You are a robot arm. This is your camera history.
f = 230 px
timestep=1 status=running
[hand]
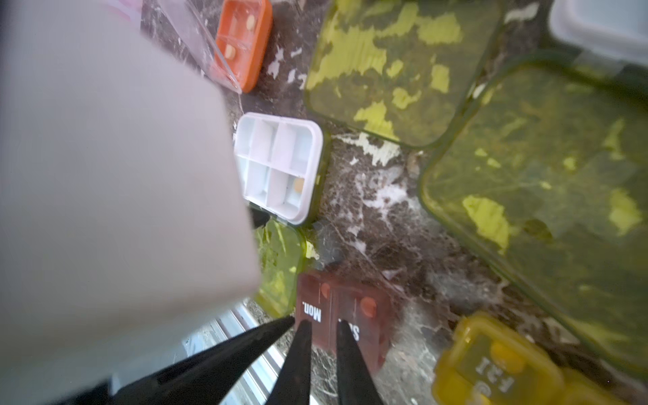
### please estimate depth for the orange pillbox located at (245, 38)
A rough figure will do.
Approx. 19 centimetres

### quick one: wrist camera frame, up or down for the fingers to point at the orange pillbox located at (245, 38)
Up

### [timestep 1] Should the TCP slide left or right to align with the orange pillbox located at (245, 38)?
Left

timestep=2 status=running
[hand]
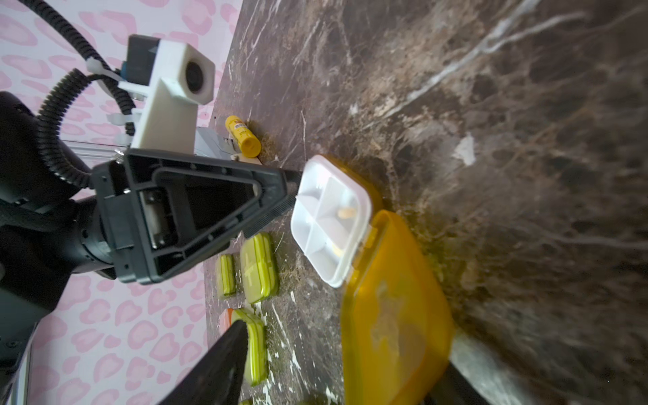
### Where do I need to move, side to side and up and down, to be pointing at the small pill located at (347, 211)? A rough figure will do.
Right: 1 centimetre and up: 2 centimetres

